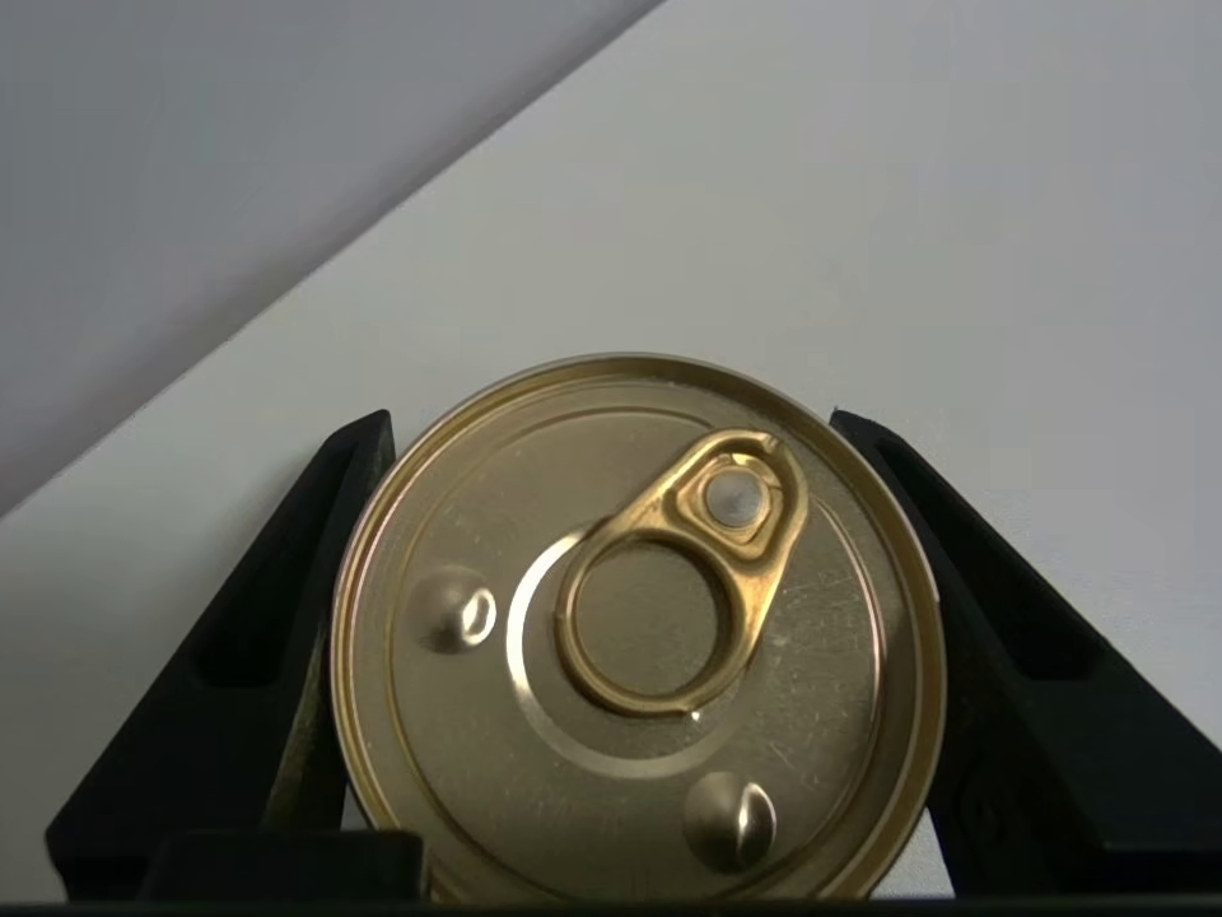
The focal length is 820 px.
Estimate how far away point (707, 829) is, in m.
0.085
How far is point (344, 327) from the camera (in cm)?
15.2
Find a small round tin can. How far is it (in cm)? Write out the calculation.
Position in the image: (639, 632)
Opposite edges: (328, 632), (941, 624)
Span in pixels = √((941 − 328)² + (632 − 624)²) = 613 px
Actual span ≈ 6.5 cm
Distance from the camera = focal length × actual span ÷ span in pixels = 820 × 6.5 ÷ 613 = 8.7 cm
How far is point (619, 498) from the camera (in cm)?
9.5
